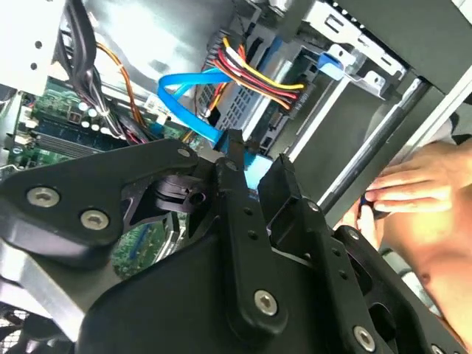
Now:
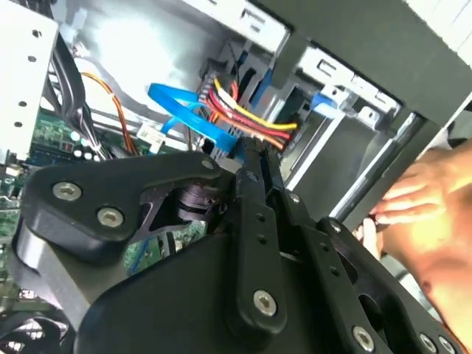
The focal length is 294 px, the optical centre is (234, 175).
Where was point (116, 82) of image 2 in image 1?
[125, 56]
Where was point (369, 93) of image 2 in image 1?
[375, 53]
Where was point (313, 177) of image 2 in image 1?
[317, 150]
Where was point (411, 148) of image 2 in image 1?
[415, 116]
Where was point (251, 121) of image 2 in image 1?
[259, 81]
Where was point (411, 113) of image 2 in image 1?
[417, 79]
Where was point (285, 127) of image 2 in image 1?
[292, 88]
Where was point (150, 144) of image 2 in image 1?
[156, 116]
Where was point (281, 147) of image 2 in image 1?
[287, 108]
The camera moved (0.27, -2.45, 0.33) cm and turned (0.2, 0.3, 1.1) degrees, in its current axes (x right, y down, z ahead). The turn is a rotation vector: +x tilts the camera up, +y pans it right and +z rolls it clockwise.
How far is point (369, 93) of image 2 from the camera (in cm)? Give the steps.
Same point in image 1: (375, 53)
Lens distortion: small
Corrected for the turn = (375, 53) rotated by (-0.2, -0.3, -1.1) degrees = (371, 52)
Disparity in y = 52 - 93 = -41 px
Pixels from centre = 52 - 175 = -123 px
Depth = (focal length * move down - pixels from centre * move ahead) / disparity = (294 * (-2.45) - (-123) * 0.33) / (-41) = (-720.3 - (-40.59)) / (-41) = -679.71 / (-41) = 16.6 cm
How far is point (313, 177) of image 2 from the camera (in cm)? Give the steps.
Same point in image 1: (317, 150)
Lens distortion: small
Corrected for the turn = (317, 150) rotated by (-0.2, -0.3, -1.1) degrees = (315, 149)
Disparity in y = 149 - 177 = -28 px
Pixels from centre = 149 - 175 = -26 px
Depth = (focal length * move down - pixels from centre * move ahead) / disparity = (294 * (-2.45) - (-26) * 0.33) / (-28) = (-720.3 - (-8.58)) / (-28) = -711.72 / (-28) = 25.4 cm
